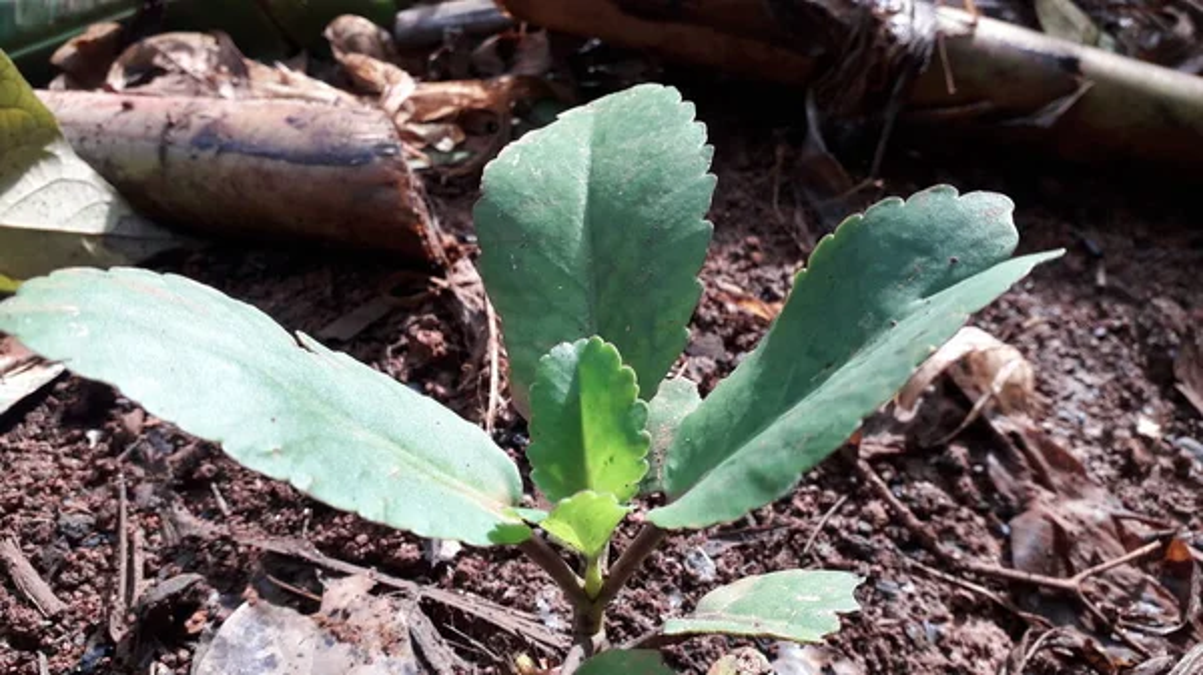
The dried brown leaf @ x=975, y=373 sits 44.6 cm from the camera.
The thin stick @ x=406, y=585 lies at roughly 37.2 cm from the camera.
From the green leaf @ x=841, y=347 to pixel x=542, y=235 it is 7.5 cm.
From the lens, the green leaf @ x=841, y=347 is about 30.7 cm away.
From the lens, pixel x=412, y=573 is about 37.8 cm away.
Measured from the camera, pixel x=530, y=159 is 35.1 cm away.
